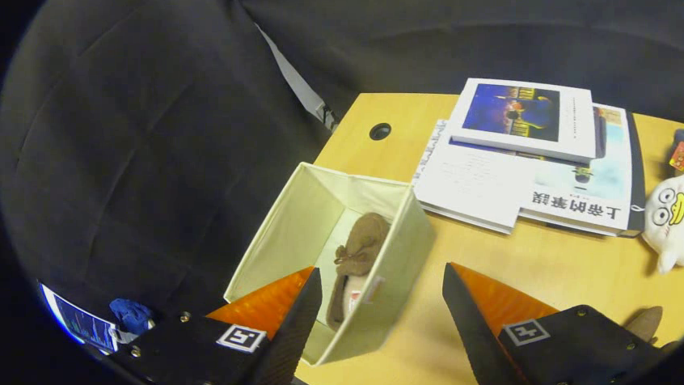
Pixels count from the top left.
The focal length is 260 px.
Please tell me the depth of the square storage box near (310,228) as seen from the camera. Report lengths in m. 0.457 m.
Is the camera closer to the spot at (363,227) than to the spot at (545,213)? No.
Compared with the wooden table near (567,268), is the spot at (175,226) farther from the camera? Yes.
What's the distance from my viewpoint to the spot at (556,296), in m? 0.252 m.
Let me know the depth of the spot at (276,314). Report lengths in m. 0.102 m.
